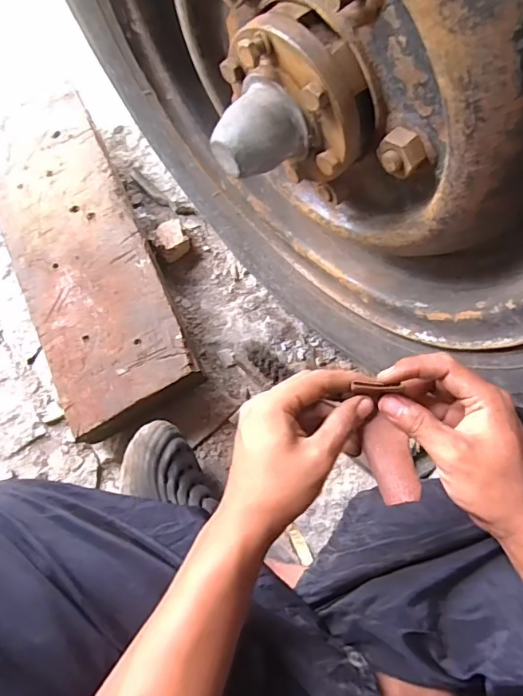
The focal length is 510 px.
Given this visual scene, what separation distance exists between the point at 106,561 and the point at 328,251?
35.6 cm

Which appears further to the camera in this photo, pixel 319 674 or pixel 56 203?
pixel 56 203

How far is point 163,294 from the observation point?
577mm

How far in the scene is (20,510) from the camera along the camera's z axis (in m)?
0.360

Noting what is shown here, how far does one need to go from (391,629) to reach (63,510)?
0.896ft

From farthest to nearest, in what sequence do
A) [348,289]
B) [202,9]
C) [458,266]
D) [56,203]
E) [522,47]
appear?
[56,203]
[348,289]
[458,266]
[202,9]
[522,47]

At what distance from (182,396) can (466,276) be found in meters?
0.361

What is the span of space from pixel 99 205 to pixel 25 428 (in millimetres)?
290

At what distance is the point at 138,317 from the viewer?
0.567 m

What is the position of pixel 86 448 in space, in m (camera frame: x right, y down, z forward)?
(-0.217, 0.125, 0.628)

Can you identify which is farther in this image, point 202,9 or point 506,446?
point 202,9

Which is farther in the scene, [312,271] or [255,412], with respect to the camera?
[312,271]

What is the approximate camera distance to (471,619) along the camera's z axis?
0.396 metres

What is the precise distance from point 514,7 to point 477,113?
46mm

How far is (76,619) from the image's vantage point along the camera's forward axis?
0.334 meters

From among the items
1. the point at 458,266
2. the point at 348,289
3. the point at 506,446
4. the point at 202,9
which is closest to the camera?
the point at 506,446

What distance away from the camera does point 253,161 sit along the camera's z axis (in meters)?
0.331

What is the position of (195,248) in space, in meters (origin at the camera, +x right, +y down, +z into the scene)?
(-0.094, -0.142, 0.721)

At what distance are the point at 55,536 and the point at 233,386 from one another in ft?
1.050

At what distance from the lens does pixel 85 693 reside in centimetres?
31.6

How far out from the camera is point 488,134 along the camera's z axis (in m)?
0.263

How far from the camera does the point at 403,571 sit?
1.383 feet

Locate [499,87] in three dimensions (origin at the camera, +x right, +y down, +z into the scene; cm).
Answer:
(11.5, -12.6, 24.4)
